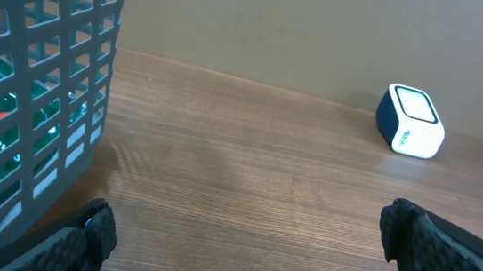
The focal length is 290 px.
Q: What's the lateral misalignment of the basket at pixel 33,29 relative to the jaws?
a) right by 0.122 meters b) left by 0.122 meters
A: b
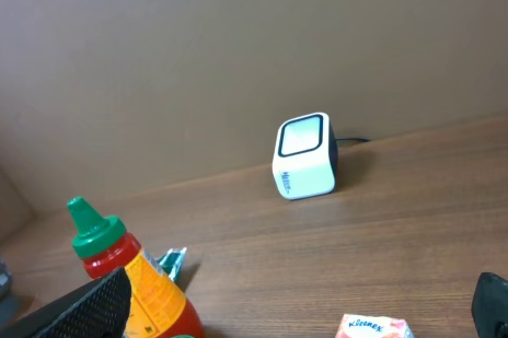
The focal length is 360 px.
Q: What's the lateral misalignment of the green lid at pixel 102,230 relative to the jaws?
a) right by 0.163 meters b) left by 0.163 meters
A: b
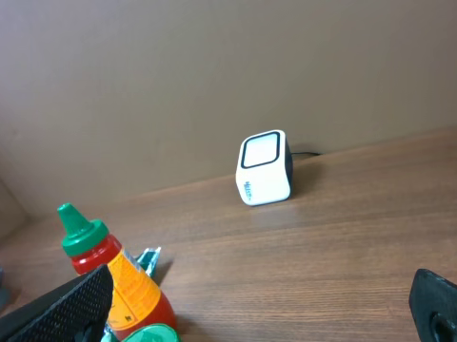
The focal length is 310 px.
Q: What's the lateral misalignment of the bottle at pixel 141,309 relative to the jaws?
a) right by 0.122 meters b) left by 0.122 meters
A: b
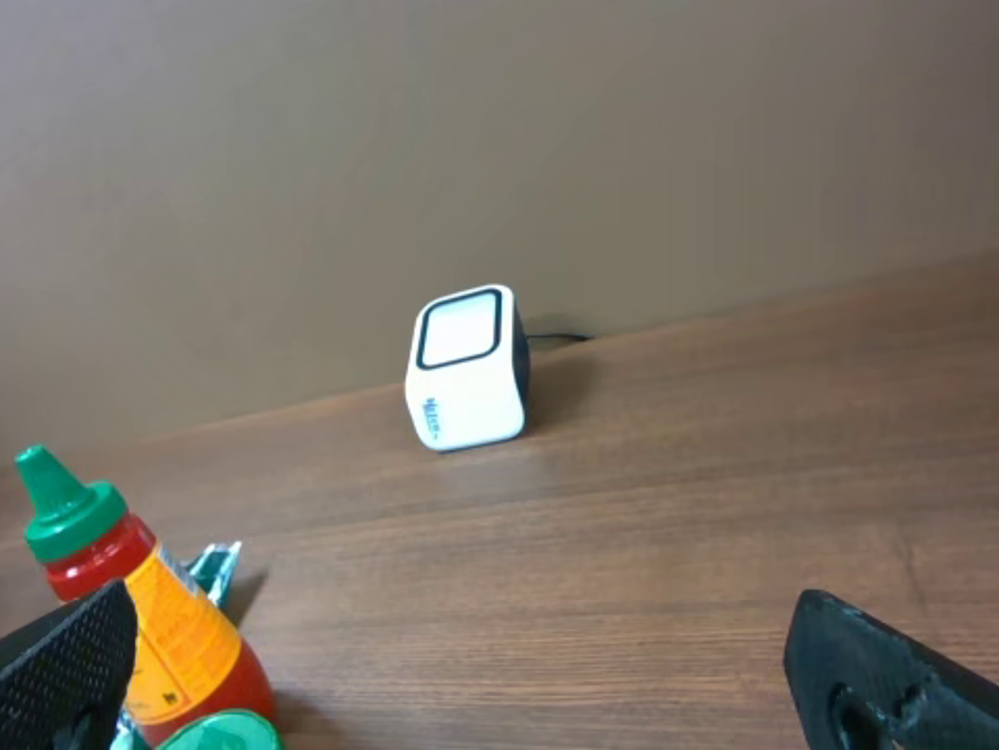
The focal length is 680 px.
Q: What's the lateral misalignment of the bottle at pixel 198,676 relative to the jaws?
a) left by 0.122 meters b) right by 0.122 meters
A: a
